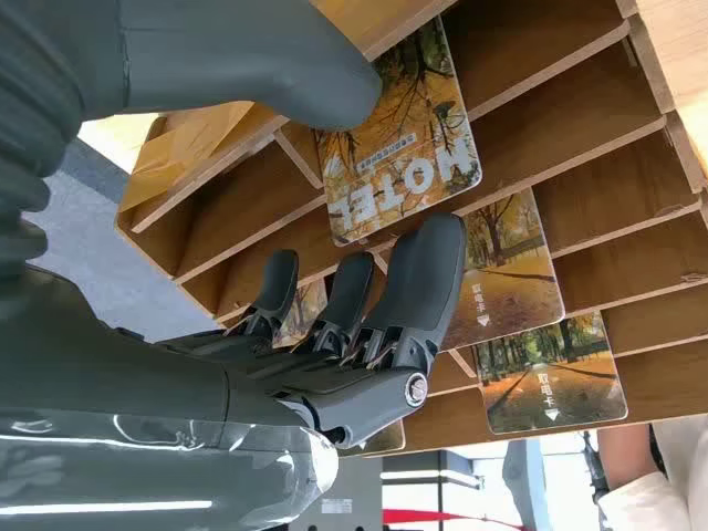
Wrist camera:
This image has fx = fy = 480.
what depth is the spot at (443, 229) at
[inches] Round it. 5
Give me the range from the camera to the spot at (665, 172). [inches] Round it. 5
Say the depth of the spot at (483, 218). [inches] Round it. 6
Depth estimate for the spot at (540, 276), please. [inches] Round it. 5
